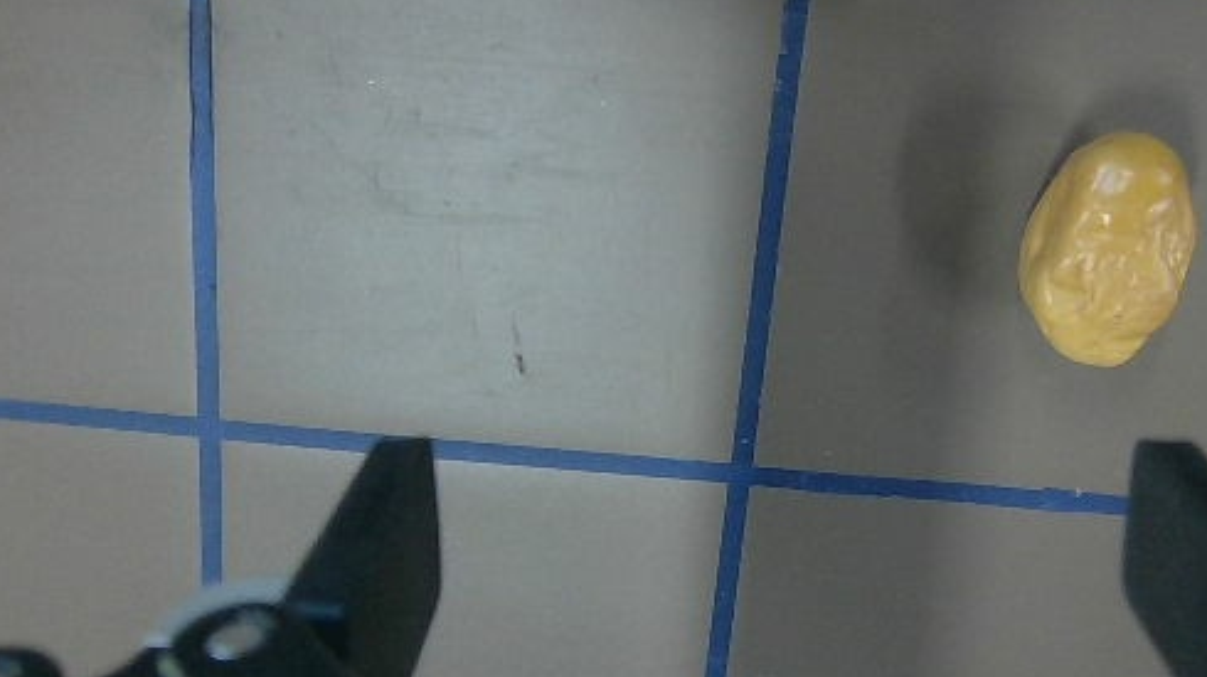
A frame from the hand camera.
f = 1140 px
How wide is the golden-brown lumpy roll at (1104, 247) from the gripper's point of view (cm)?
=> 6.3 cm.
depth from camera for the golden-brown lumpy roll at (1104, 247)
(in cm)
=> 44.1 cm.
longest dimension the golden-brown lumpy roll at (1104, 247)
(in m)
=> 0.093 m.
